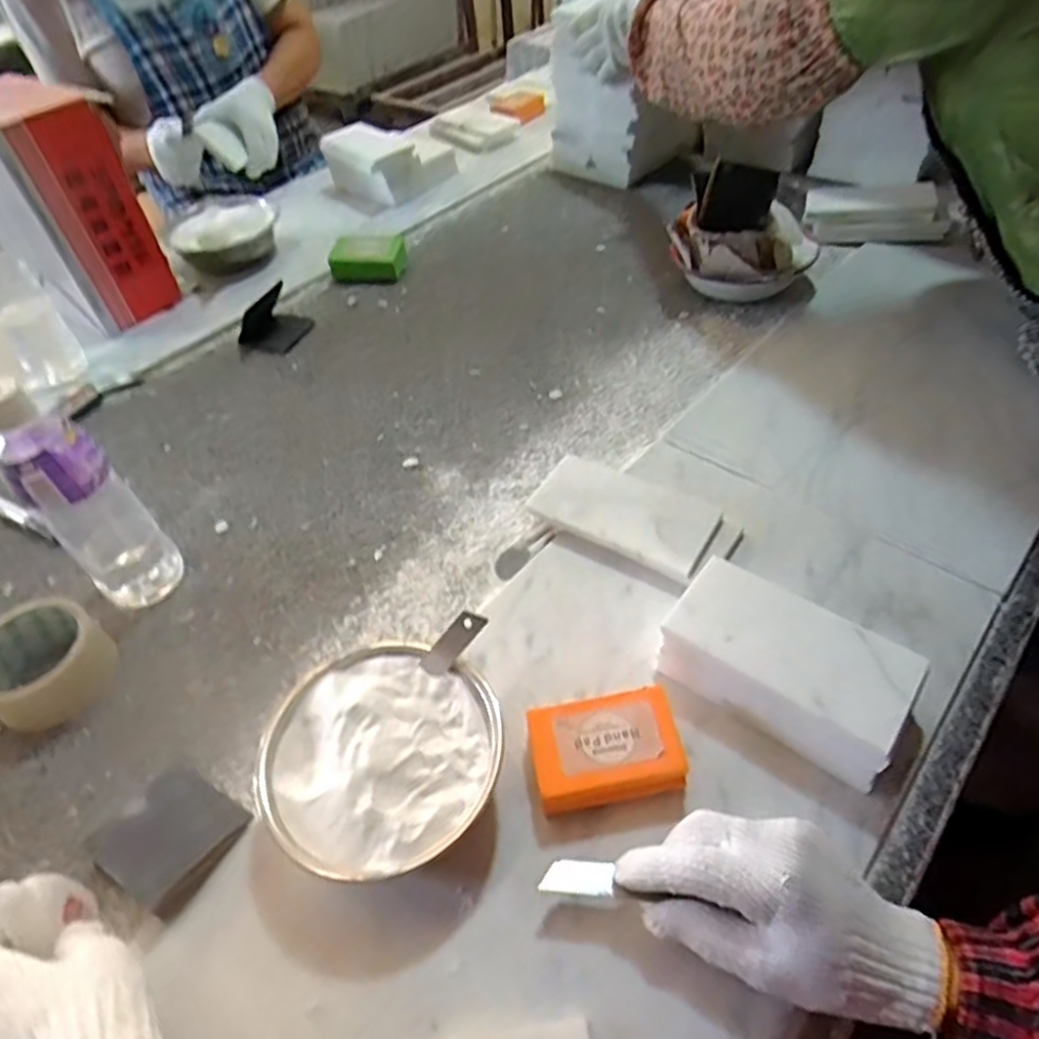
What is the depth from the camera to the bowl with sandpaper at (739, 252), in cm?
82.1
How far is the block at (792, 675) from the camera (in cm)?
45.6
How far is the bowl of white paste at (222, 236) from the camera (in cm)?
99.3
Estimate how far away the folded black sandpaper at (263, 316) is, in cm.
85.2
